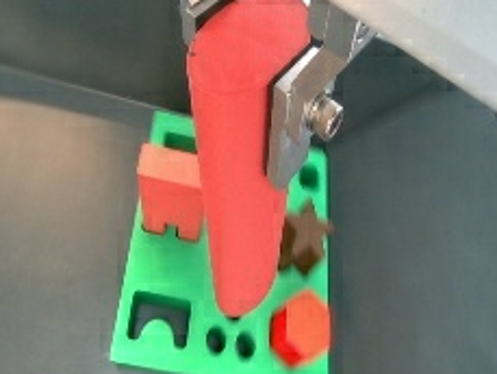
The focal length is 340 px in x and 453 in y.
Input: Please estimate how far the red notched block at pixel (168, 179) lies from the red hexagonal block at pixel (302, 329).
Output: Roughly 0.166 metres in a straight line.
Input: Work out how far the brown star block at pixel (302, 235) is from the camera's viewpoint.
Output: Close to 0.357 metres.
